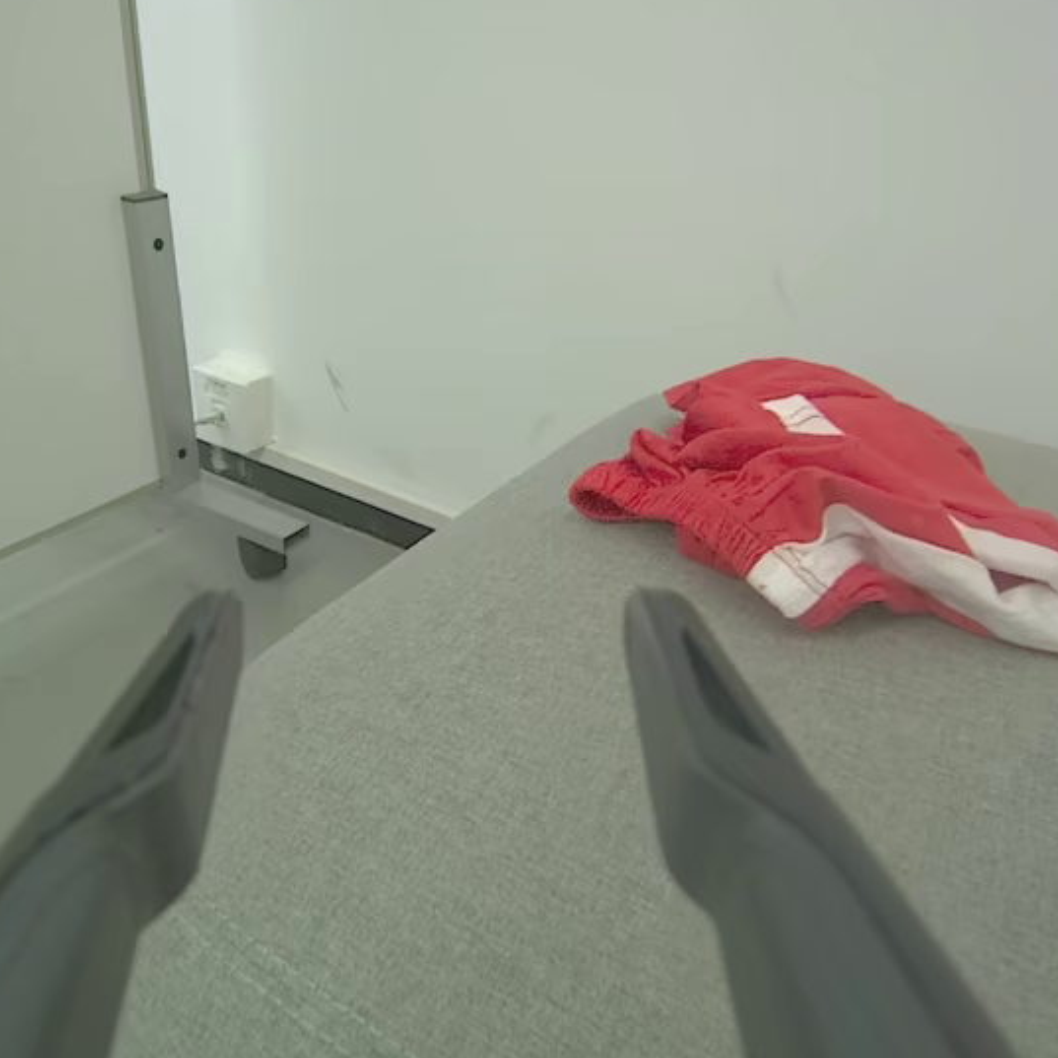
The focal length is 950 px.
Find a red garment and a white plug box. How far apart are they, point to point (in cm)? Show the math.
Red garment: at (826, 497), depth: about 33.9 cm
White plug box: at (231, 379), depth: about 108.9 cm
Gap in the image plane: about 42.0 cm
Depth gap = 108.9 - 33.9 = 75.0 cm
Distance = sqrt(gap in the image plane^2 + depth gap^2) = sqrt(42.0^2 + 75.0^2) = 86.0 cm
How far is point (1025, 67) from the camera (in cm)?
60.2
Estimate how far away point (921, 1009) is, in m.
0.062
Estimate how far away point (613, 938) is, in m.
0.254
